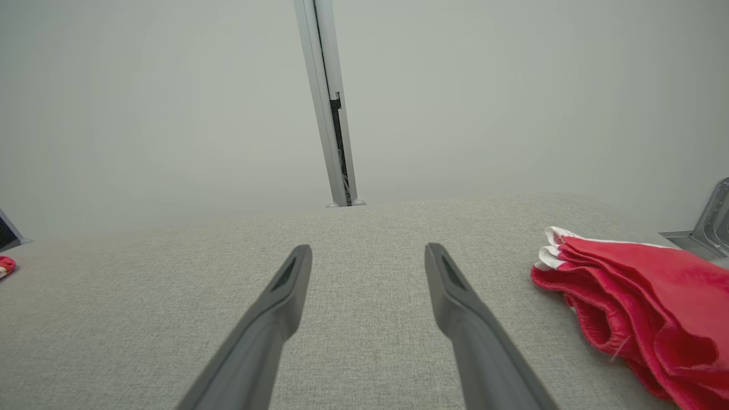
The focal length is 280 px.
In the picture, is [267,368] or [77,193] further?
[77,193]

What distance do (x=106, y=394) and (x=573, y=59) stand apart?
813mm

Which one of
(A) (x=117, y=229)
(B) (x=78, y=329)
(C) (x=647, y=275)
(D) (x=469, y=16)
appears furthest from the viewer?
(A) (x=117, y=229)

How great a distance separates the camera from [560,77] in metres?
0.560

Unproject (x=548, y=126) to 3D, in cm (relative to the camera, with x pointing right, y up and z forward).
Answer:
(40.5, 17.1, 60.7)

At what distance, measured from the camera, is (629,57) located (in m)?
0.535

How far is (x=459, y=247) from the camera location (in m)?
0.305

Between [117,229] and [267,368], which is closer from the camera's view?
[267,368]

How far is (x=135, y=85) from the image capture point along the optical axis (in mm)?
589

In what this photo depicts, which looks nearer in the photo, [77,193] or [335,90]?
[335,90]

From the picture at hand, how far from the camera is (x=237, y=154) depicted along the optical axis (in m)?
0.659

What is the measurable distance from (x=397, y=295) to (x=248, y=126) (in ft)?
1.757

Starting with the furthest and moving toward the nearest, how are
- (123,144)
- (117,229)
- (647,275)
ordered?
1. (117,229)
2. (123,144)
3. (647,275)

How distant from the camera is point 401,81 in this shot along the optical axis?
22.77 inches

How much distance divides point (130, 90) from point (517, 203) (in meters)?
0.781

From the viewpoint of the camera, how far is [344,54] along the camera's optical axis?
22.02 inches

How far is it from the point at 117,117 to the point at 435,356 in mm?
794

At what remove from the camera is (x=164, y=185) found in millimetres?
699

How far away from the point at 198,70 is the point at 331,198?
15.40 inches

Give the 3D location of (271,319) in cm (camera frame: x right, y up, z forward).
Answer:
(-2.4, -3.0, 7.5)

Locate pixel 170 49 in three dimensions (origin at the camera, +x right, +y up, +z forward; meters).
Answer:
(-0.382, 0.312, 0.556)

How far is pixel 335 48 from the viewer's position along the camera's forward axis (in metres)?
0.554

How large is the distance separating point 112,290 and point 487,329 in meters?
0.382
